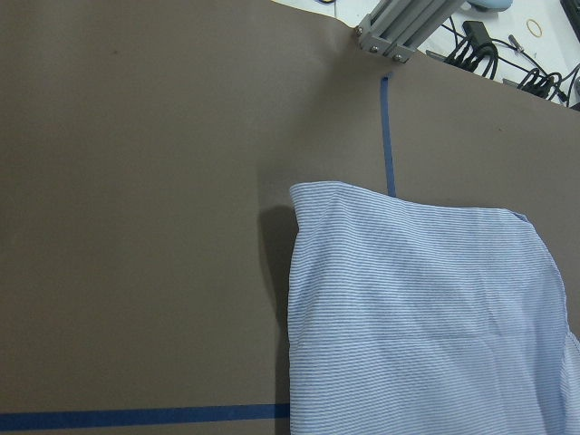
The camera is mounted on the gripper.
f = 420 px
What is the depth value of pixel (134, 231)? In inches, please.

roughly 12.4 in

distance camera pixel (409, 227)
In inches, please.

roughly 15.7 in

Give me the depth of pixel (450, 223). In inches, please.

roughly 17.0 in

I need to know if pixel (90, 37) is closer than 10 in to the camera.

no

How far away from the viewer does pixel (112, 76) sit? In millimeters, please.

roughly 347 mm

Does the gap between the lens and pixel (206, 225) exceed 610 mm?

no

